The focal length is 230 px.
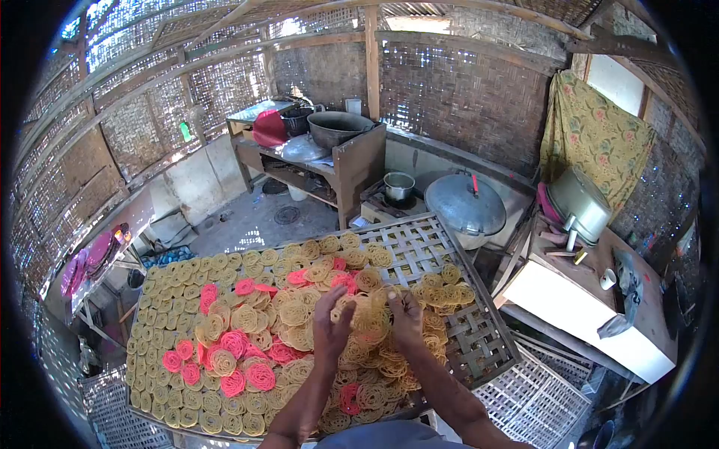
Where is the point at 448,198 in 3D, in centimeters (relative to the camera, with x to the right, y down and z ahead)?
(42.1, -11.1, 104.0)

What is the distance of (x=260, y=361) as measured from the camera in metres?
0.423

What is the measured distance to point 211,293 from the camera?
55.6 centimetres

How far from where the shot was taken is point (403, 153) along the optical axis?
5.202ft

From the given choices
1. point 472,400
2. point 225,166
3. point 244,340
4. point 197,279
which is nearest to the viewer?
point 472,400

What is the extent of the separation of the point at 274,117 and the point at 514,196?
177.4 cm

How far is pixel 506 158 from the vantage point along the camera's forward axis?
1.194 metres

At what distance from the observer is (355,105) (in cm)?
159.5

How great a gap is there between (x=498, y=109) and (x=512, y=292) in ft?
3.286

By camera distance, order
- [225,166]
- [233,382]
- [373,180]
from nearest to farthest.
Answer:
[233,382]
[373,180]
[225,166]

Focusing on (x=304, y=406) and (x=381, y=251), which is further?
(x=381, y=251)

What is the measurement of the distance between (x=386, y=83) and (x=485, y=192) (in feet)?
3.207

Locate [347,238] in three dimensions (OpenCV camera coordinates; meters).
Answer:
(-0.041, 0.055, 0.729)

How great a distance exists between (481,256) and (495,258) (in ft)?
0.622

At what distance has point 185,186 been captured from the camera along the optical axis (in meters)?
1.645

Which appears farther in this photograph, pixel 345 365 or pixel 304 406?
pixel 345 365

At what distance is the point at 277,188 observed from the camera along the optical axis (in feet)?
7.623

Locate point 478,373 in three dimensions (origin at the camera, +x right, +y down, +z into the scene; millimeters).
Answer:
(287, 370, 413)

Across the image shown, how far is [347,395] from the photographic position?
38.4 cm

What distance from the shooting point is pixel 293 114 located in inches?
65.09

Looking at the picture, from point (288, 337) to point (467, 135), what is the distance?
145.5 cm

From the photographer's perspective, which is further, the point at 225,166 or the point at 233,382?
the point at 225,166

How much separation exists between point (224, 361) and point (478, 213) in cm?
110.9
